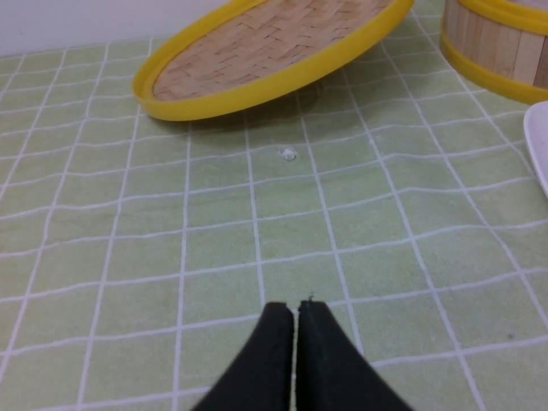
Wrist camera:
**What's the distance from my viewpoint to the point at (65, 211)? [m]**
Depth: 0.38 meters.

**Quick one: depth of the point at (10, 334)? [m]**
0.30 meters, roughly.

**how far away is the point at (448, 49) from the camera in this shot
[m]**
0.47 meters, roughly.

**Using depth, how far is the point at (448, 49) from the point at (252, 146)? [m]**
It's about 0.21 meters.

**What distance is the point at (262, 209) from the camera at? [m]**
Its depth is about 0.35 meters.

**How far is the point at (252, 146) from where the picture was taken? [m]**
The depth is 0.41 meters.

**Distance of the point at (476, 164) from the lens? [m]**
It's 0.36 meters away.

